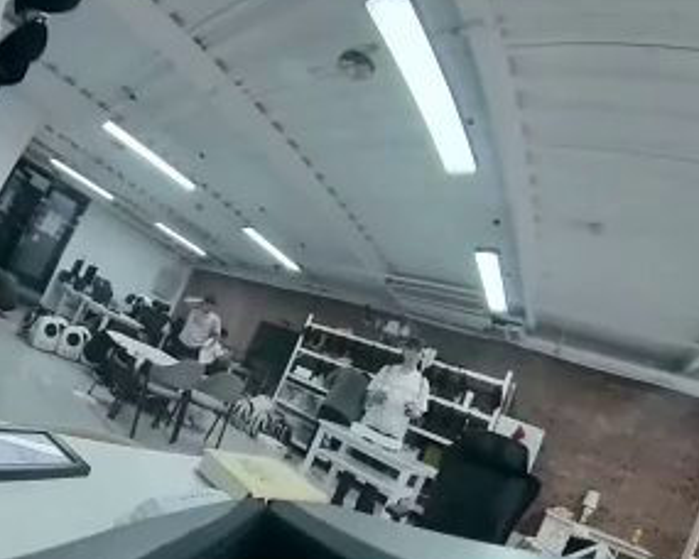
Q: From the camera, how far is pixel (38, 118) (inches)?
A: About 139.3 inches.
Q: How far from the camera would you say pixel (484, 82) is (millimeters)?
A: That's 1872 millimeters.
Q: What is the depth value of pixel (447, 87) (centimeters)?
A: Looks like 180.0 centimeters.
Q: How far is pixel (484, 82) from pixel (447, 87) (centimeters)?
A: approx 24.1 centimeters
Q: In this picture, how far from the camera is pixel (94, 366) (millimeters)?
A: It's 3591 millimeters away.
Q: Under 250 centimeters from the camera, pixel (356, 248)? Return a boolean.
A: False
